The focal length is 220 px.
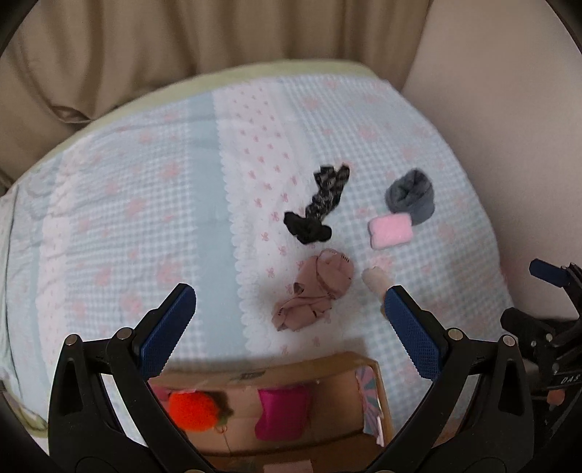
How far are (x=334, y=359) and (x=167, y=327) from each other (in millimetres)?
245

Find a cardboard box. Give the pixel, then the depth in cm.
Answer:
[377, 386], 18.3 cm

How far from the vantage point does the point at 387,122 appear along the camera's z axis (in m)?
0.473

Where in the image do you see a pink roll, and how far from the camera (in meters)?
(391,229), 0.320 meters

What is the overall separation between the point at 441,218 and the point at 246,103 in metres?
0.502

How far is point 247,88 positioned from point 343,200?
1.279ft

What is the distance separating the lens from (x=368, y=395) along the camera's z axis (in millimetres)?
203

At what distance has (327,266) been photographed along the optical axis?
315 millimetres

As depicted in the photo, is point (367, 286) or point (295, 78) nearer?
point (367, 286)

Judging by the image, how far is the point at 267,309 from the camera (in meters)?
0.311

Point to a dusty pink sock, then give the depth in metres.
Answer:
(317, 291), 0.301 metres

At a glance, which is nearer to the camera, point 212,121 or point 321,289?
point 321,289

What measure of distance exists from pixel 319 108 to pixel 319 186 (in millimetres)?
235

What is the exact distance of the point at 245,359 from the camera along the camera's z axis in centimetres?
27.8

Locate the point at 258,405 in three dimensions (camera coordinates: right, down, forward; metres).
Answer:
(-0.046, 0.260, 0.241)

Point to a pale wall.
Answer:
(509, 127)

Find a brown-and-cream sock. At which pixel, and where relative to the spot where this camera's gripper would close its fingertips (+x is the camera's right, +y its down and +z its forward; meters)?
(375, 278), offset (0.130, 0.049, 0.191)

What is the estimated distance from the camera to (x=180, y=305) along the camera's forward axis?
92 millimetres

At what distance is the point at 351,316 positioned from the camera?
1.005 ft

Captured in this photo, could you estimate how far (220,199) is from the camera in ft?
1.235

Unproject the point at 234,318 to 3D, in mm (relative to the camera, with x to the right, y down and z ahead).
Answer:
(-84, 138, 303)

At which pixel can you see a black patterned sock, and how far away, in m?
(320, 207), 0.345 m
